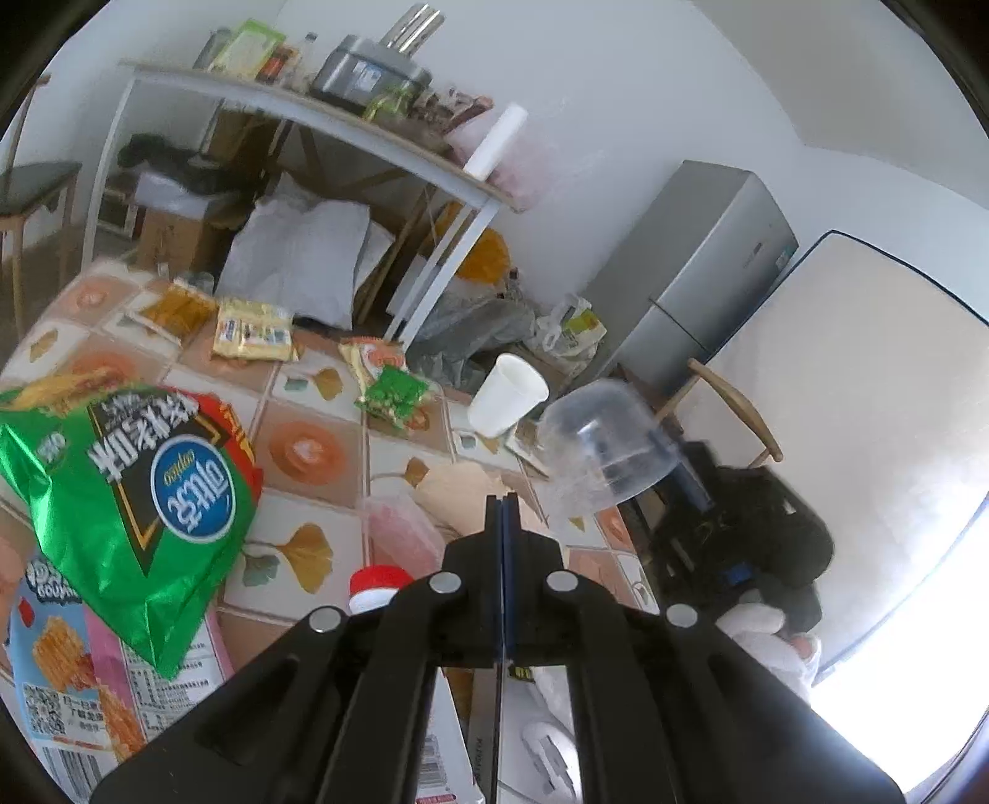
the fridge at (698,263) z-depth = 58.4 inches
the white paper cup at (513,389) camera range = 16.3 inches
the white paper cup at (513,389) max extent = 4.0 inches
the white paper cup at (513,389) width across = 2.4 inches
